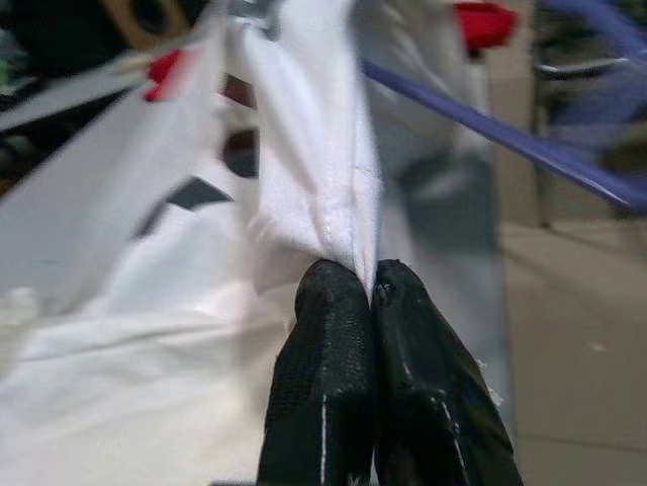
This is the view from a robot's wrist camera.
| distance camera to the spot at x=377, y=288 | 3.1 inches |
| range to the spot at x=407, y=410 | 2.3 inches |
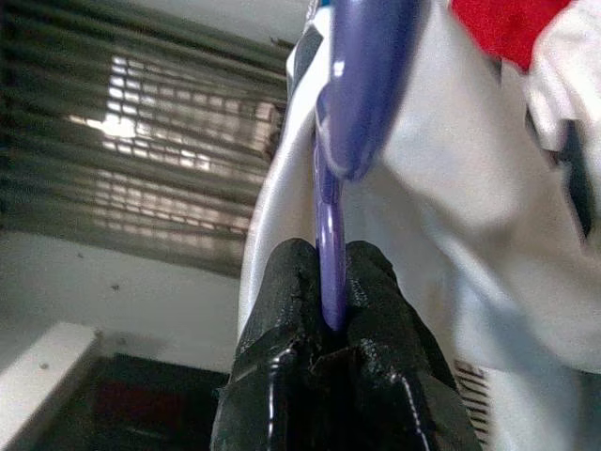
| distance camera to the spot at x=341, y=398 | 2.5 inches |
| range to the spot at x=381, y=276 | 3.1 inches |
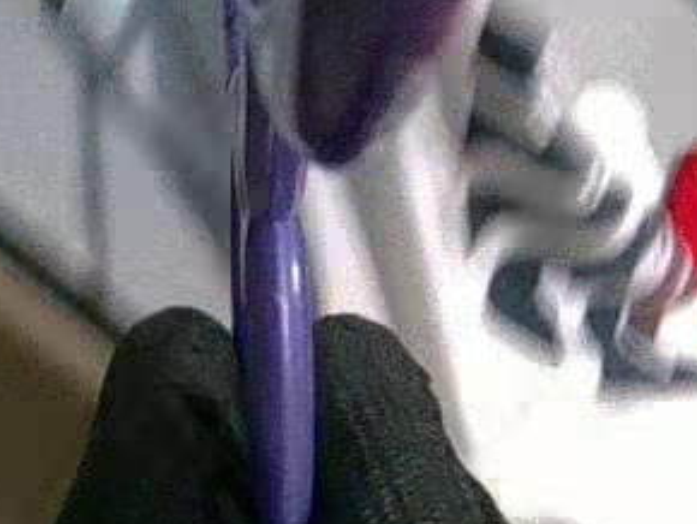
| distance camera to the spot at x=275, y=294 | 2.8 inches |
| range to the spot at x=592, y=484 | 10.2 inches |
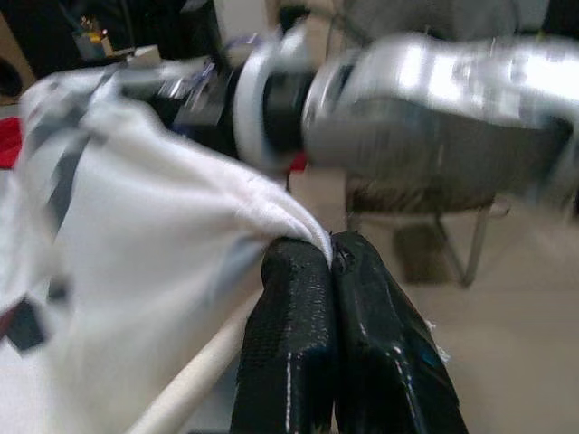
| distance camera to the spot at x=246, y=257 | 3.6 inches |
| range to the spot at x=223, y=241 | 3.8 inches |
